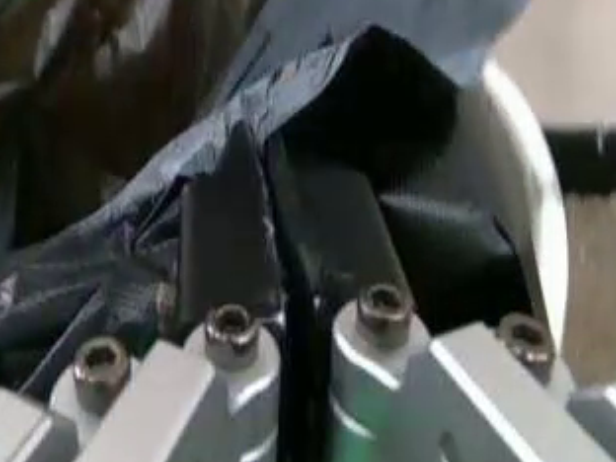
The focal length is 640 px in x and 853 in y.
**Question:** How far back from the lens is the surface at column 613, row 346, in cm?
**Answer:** 51.6 centimeters

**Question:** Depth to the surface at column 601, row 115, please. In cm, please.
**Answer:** 55.1 centimeters

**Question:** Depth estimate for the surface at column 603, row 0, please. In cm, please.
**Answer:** 49.9 centimeters

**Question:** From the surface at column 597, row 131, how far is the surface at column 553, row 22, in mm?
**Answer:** 83 millimeters

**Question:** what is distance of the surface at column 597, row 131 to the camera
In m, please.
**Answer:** 0.558 meters

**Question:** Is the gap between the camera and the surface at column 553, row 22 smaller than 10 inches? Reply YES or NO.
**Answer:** NO

